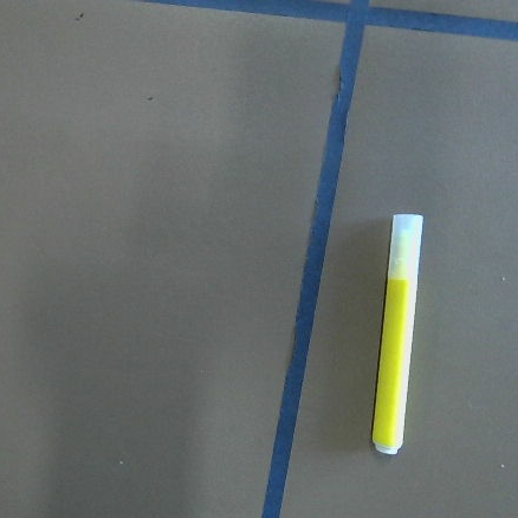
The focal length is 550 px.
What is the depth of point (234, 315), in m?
0.321
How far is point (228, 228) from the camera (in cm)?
31.9
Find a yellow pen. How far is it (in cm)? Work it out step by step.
Position in the image: (406, 225)
Edge pixels: (386, 453), (408, 214)
Span in the image = √((408 - 386)² + (453 - 214)²) = 240 px
True span ≈ 13.3 cm
Depth = focal length · true span / span in the image = 550 · 13.3 / 240 = 30.5 cm
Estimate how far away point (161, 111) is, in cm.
32.2
